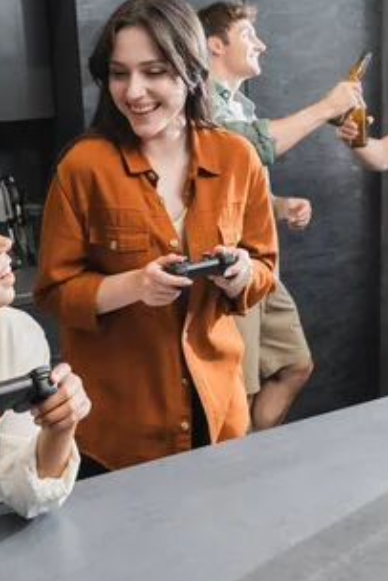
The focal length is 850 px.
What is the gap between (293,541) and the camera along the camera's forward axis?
1.26m

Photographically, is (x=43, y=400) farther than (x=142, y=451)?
No

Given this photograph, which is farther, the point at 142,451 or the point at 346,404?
the point at 346,404

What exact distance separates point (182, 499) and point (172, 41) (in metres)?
0.86

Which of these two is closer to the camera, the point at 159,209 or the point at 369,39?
the point at 159,209

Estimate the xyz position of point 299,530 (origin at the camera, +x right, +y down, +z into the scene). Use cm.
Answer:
(16, 35, 129)

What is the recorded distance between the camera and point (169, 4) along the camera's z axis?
5.42 feet

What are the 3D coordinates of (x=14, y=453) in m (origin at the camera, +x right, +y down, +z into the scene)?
(-0.29, 0.26, 1.39)

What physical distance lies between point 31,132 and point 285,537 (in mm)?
2437

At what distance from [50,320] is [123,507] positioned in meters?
1.62

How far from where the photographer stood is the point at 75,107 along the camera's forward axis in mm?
2961

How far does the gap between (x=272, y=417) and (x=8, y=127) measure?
4.97 feet

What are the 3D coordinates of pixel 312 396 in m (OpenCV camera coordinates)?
(0.50, 0.45, 3.65)

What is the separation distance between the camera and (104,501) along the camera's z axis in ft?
4.57

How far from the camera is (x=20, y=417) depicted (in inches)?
58.9

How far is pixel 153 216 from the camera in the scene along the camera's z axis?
1718mm

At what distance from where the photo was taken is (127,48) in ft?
5.39

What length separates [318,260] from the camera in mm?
3478

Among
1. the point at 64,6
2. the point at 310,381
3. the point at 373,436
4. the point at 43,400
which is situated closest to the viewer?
the point at 43,400

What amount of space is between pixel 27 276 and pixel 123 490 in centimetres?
179

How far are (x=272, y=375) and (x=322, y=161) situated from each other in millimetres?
949

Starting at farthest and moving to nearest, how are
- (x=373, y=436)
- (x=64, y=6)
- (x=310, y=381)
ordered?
(x=310, y=381) → (x=64, y=6) → (x=373, y=436)

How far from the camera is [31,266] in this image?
3.23 m
